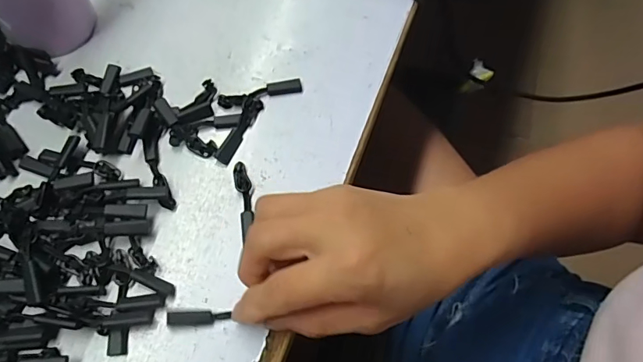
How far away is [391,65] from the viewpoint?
0.332 meters

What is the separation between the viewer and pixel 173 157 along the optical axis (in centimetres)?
28.7

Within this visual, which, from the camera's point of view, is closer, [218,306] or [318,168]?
[218,306]

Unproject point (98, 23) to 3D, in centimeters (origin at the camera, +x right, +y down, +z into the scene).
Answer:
(-16.7, -11.8, 32.9)

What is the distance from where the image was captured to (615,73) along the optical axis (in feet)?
5.288

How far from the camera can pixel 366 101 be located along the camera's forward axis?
1.042ft

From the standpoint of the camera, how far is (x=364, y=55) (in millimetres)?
333

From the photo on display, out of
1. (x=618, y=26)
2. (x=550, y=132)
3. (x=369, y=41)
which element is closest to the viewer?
(x=369, y=41)

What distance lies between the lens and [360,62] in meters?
0.331

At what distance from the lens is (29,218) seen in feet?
0.830

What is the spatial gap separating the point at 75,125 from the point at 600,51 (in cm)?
181.8

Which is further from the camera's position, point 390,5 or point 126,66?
point 390,5

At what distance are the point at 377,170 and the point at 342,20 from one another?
16.1 cm

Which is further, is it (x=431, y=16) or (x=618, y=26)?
(x=431, y=16)

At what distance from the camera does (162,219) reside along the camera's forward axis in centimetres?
26.7

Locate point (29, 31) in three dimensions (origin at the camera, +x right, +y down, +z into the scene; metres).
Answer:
(-0.202, -0.103, 0.300)

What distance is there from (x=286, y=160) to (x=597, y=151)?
0.199 metres

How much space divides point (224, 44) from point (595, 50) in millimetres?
1725

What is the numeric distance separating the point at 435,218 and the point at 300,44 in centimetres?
17.3

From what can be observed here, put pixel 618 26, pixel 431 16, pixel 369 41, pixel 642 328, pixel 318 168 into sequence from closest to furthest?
pixel 642 328 < pixel 318 168 < pixel 369 41 < pixel 618 26 < pixel 431 16

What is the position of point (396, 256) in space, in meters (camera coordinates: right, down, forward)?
(0.032, 0.034, 0.207)

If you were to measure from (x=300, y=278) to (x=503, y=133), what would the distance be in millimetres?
1215

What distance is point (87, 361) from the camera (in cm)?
22.8
